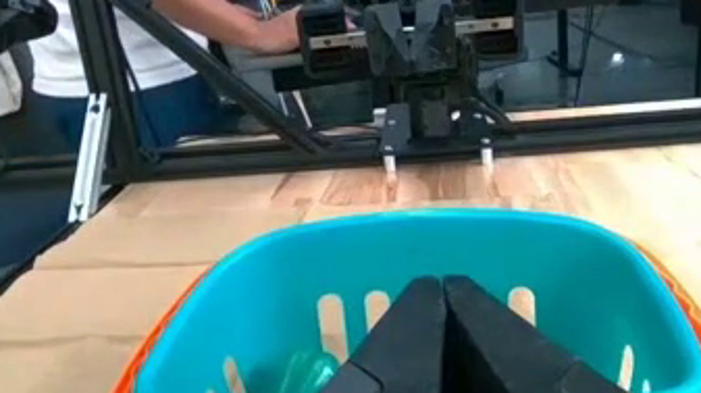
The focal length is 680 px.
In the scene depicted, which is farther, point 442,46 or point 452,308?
point 442,46

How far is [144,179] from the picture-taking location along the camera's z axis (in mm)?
823

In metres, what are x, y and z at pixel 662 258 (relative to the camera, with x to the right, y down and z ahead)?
(0.237, 0.047, 0.503)

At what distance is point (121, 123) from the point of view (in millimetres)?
797

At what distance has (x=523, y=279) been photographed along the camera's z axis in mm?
364

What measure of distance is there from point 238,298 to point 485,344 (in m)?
0.293

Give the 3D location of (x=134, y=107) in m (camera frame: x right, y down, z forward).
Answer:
(-0.252, -0.105, 0.803)

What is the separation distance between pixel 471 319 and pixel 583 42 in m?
3.613

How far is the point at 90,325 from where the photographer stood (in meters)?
0.501

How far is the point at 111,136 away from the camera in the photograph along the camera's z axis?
797mm

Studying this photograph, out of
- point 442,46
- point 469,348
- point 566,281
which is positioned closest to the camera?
point 469,348

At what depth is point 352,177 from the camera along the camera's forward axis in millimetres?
749

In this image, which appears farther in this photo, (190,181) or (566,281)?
(190,181)

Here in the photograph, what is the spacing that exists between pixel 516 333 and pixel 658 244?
49.8cm

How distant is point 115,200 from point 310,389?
0.497 metres

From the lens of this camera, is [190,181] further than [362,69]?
Yes

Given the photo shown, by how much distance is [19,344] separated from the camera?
486 mm

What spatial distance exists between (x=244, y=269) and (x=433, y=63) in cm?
26.5

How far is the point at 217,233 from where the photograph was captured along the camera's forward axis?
2.098 feet

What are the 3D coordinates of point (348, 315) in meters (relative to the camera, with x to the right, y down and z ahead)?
(-0.001, 0.067, 0.384)

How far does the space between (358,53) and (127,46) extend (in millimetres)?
405

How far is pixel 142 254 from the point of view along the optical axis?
61.0 centimetres

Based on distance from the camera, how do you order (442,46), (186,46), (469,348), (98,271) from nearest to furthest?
(469,348) < (442,46) < (98,271) < (186,46)
